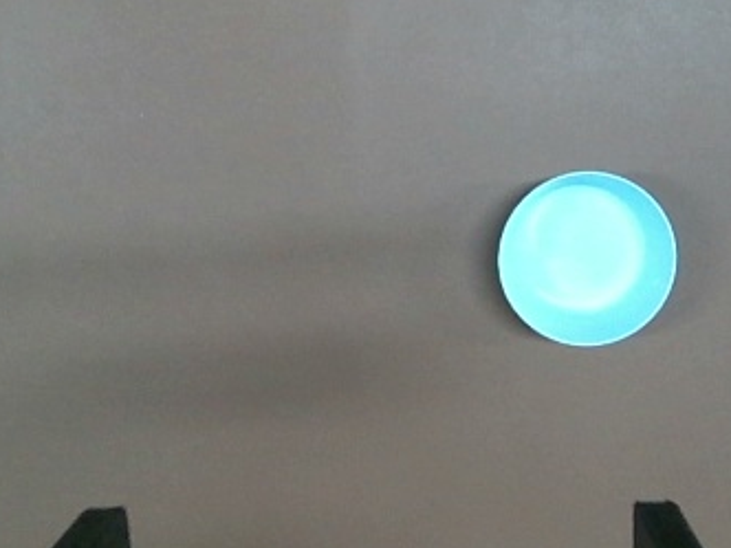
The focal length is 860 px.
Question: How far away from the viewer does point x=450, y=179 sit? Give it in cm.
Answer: 60.6 centimeters

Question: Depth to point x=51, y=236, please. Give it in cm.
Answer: 64.9 centimeters

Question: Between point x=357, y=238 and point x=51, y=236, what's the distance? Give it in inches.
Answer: 9.0 inches

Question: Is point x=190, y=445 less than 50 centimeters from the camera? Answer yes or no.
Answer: no

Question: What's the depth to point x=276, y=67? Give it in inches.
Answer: 23.8 inches

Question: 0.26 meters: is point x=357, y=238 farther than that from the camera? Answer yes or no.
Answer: yes

